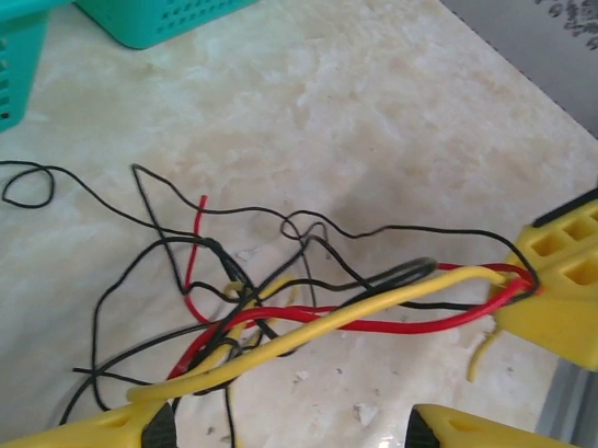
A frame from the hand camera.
1. What is the vertical displacement of the teal basket near x=139, y=24 from the gripper axis in the gripper's frame? Tell me briefly.
Nudge it 3.6 inches up.
2. Give the lateral move that would center the gripper on the teal basket near x=139, y=24. Tell me briefly.
Maybe 3.8 inches to the left.
3. how far ahead of the gripper tips is the teal basket near x=139, y=24 along its axis
Tell me briefly.
The teal basket near x=139, y=24: 9.7 inches.
